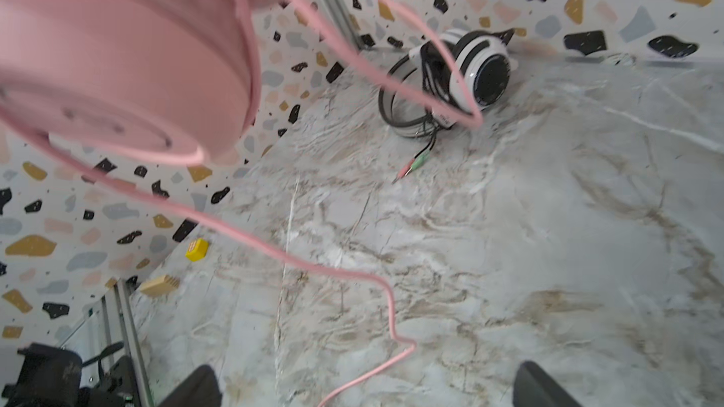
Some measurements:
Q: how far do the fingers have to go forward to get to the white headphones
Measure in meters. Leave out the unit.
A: 0.411
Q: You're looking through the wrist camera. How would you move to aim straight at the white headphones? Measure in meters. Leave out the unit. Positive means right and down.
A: [0.154, -0.040]
